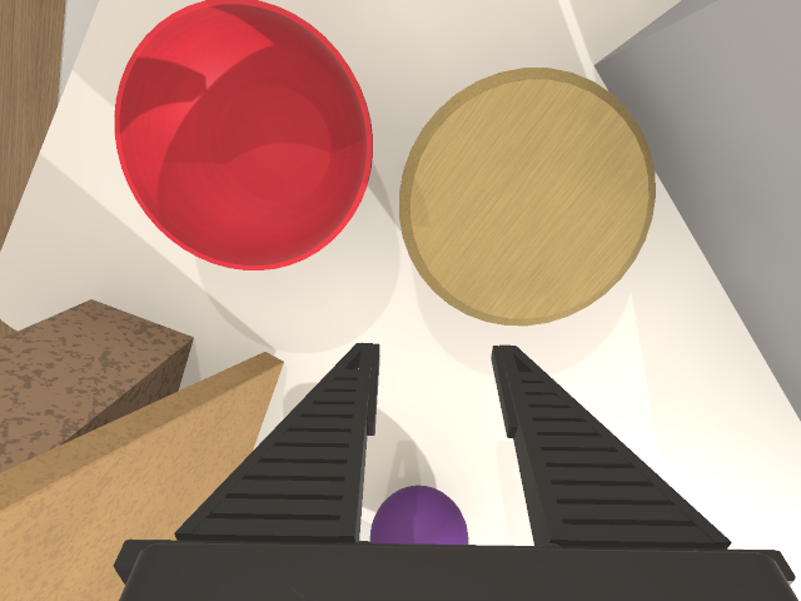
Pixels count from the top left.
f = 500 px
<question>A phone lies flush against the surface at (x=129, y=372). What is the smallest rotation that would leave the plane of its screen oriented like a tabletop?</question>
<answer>90 deg</answer>
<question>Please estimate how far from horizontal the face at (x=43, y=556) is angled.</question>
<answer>73 deg</answer>
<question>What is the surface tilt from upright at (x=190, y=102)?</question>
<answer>36 deg</answer>
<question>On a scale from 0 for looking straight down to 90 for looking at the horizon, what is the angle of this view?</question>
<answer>16 deg</answer>
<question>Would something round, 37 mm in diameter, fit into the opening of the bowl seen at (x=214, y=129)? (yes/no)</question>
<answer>yes</answer>
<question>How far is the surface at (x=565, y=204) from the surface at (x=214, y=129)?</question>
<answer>130 mm</answer>
